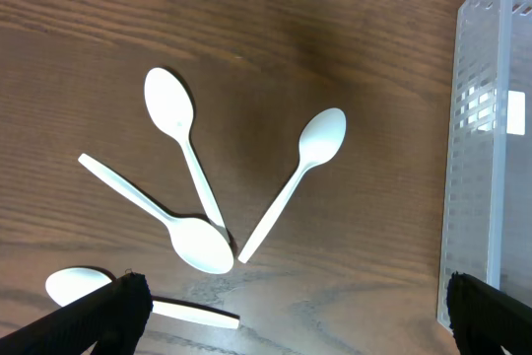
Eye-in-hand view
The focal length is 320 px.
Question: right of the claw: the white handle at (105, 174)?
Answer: No

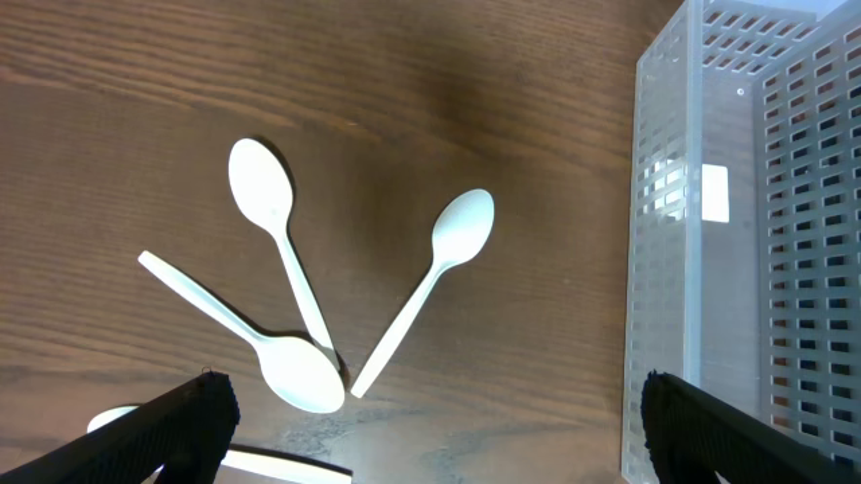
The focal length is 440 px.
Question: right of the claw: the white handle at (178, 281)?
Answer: No

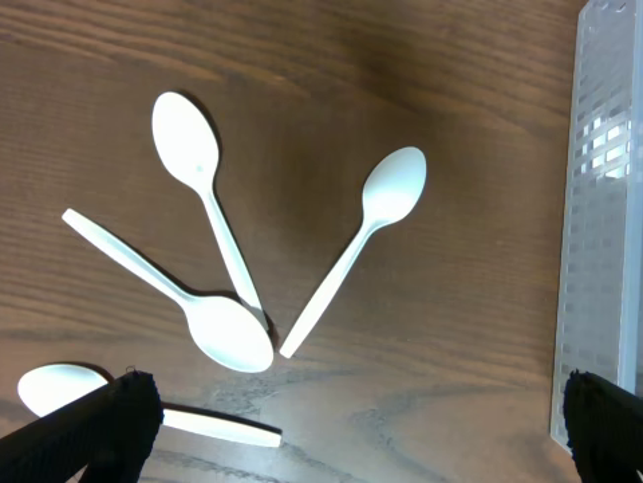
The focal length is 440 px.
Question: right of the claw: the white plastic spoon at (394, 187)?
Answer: Yes

